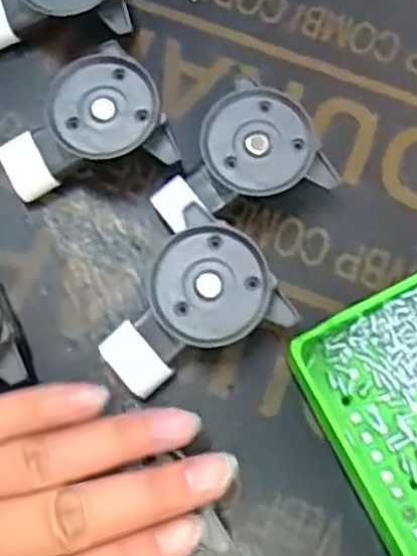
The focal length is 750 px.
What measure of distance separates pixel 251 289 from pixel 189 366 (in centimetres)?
4.6

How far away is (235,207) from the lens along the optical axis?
11.81 inches

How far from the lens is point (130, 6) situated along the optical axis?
0.31m

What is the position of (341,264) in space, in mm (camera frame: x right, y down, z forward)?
(54, -6, 298)

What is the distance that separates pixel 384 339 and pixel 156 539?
0.10 m

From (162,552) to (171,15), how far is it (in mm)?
213

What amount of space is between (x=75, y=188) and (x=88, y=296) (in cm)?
4.5

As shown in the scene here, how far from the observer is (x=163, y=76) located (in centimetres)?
31.2

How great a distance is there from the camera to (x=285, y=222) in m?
0.30

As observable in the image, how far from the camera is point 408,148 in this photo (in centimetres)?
30.7

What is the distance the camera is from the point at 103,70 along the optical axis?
284 millimetres

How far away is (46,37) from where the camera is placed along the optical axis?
310 mm

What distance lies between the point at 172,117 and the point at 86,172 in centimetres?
4.3

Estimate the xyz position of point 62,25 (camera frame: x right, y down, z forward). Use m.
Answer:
(-0.061, -0.107, 0.305)

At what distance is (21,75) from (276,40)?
0.368 ft

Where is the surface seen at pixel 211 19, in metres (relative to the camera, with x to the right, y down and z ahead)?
(0.001, -0.116, 0.322)

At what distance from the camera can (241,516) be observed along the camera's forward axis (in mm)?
279

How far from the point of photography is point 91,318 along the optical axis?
0.961 ft
